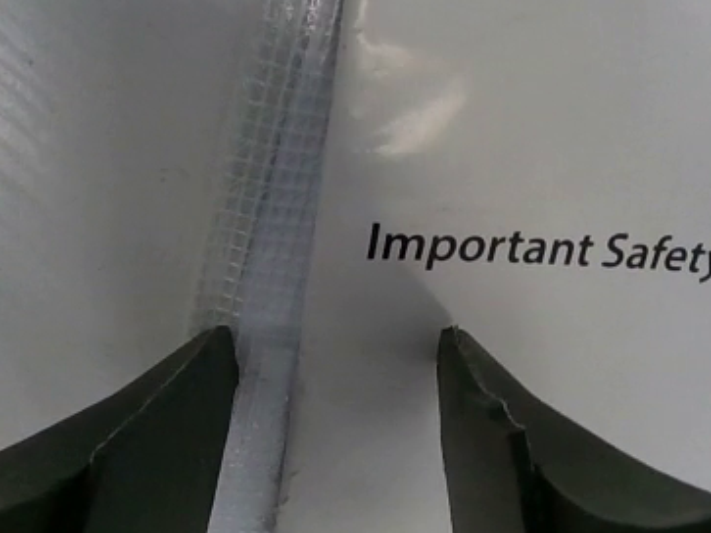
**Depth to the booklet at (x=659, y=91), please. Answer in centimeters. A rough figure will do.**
I'd estimate 14 centimeters.

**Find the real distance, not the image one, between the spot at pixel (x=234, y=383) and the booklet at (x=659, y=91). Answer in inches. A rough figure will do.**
Around 4 inches.

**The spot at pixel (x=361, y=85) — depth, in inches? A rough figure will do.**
About 5 inches from the camera.

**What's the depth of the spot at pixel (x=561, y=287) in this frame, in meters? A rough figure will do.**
Depth: 0.15 meters.

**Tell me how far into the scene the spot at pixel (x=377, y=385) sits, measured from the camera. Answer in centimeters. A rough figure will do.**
That's 15 centimeters.

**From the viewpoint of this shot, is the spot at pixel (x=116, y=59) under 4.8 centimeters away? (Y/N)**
N.

